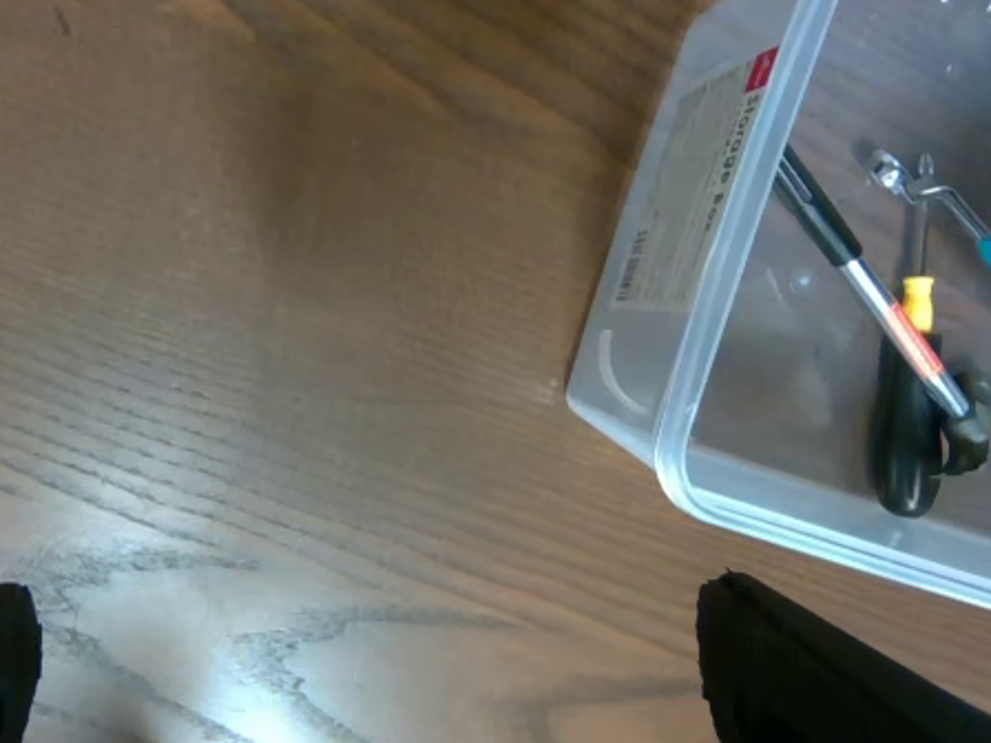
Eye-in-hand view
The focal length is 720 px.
distance left right from fingers to the container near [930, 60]? I need it in centimetres.
=> 22.3 cm to the right
How far forward, along the gripper's axis, is the container from the tips of the jaws? I need it in centimetres.
=> approximately 25.0 cm
